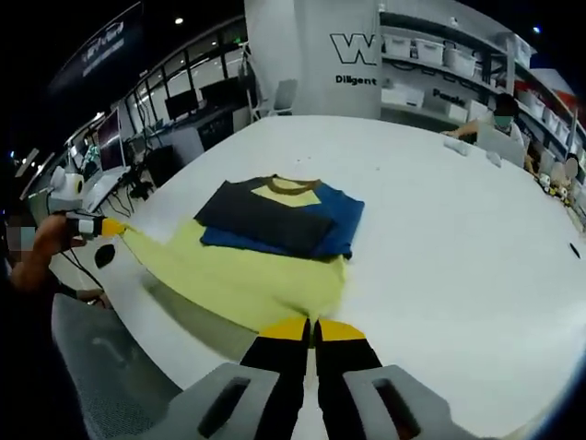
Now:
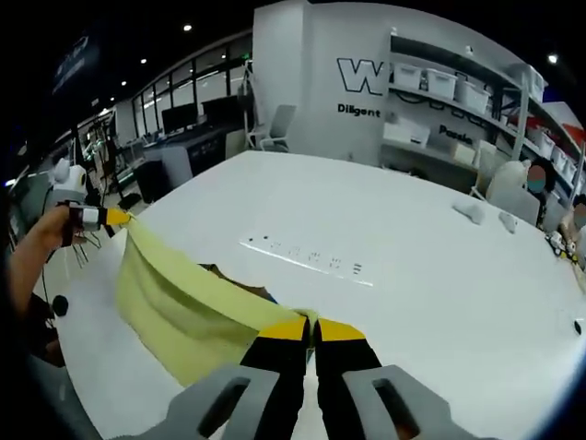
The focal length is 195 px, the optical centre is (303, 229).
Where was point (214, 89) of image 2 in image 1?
[208, 74]
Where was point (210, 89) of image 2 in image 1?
[204, 75]
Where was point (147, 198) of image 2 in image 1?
[158, 182]
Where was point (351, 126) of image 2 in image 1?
[350, 95]
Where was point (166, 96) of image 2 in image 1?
[159, 89]
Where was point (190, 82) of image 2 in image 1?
[183, 72]
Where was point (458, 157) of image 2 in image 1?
[452, 116]
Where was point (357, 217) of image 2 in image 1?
[370, 147]
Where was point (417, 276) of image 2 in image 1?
[420, 175]
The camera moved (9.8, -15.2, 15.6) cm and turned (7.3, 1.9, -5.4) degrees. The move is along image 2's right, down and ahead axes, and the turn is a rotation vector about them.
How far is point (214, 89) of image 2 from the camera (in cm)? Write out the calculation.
In image 1: (208, 74)
Lens distortion: too large to triangulate
Depth ≈ 279.4 cm
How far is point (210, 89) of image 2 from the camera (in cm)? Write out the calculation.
In image 1: (204, 75)
Lens distortion: too large to triangulate
Depth ≈ 281.1 cm
